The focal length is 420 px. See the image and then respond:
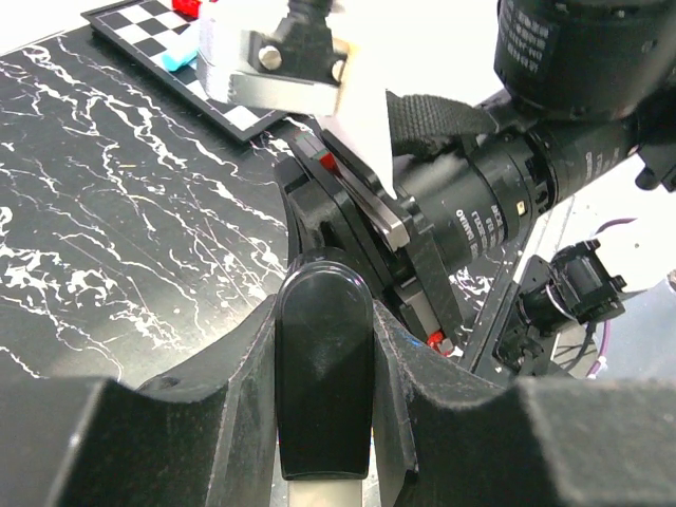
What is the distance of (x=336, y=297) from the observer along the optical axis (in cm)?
10.9

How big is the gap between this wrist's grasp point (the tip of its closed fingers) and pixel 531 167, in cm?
9.9

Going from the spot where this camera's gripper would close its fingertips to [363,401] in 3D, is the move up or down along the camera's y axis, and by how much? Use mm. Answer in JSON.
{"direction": "down", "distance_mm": 22}

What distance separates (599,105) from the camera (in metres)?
0.137

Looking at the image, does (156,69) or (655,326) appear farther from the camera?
(655,326)

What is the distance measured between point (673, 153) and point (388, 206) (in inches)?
5.12

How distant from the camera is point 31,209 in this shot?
0.440m

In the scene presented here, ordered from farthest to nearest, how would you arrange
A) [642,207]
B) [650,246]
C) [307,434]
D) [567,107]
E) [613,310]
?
[642,207], [613,310], [650,246], [567,107], [307,434]

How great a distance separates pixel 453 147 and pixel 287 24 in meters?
0.083

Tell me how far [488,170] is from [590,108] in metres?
0.038

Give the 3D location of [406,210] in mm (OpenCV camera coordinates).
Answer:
(24, -15, 132)

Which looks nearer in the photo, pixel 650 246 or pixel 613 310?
pixel 650 246

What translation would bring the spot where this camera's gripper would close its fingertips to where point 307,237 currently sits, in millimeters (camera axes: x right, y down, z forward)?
(-6, -25, 0)

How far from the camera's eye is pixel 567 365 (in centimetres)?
53.6

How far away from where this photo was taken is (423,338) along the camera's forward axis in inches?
6.96

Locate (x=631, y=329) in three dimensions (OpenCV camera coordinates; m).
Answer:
(0.448, 0.107, 0.608)

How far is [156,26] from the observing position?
0.620 m

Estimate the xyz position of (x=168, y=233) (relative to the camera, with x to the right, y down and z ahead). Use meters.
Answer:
(-0.185, -0.026, 0.472)

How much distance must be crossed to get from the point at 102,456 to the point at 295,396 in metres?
0.085

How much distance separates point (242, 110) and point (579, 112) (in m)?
0.507

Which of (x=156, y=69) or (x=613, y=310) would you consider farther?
(x=156, y=69)

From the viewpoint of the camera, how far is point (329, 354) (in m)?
0.112

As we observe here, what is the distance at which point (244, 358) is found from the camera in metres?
0.095

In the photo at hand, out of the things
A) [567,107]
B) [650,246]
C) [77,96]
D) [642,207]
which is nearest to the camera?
[567,107]

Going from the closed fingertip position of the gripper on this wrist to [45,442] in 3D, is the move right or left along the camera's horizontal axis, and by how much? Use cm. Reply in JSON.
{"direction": "left", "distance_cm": 2.0}

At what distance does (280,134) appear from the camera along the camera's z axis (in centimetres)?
60.4

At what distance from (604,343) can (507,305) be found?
0.507 feet
